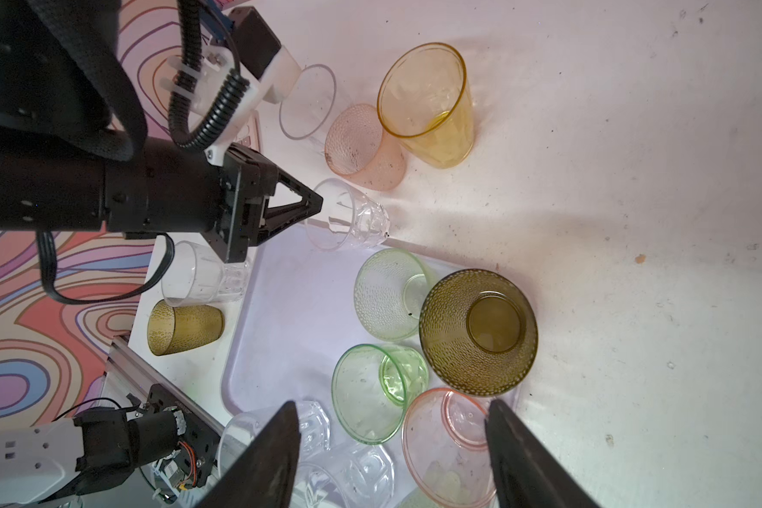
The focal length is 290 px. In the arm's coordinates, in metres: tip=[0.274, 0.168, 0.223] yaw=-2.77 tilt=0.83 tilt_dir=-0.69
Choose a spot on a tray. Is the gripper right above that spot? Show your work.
Tray: at (299, 326)
Going straight down, the gripper lands at: (480, 359)
Offset right in the picture ≈ -0.239 m
Offset up in the picture ≈ 0.026 m
Picture right, in the arm's axes = (cos(yaw), sin(yaw)) = (cos(-2.77), sin(-2.77)) = (-0.932, -0.363)
Picture up, in the arm's axes = (-sin(yaw), cos(yaw)) = (0.363, -0.932)
Move = offset right × picture right + offset up × picture up = -0.239 × (-0.932, -0.363) + 0.026 × (0.363, -0.932) = (0.232, 0.063) m
New position = tip + move = (0.274, 0.168) + (0.232, 0.063) = (0.506, 0.231) m
Length of the move = √(0.232² + 0.063²) = 0.240 m
Lined up (within 0.02 m)? 0.240 ≥ 0.02, so no
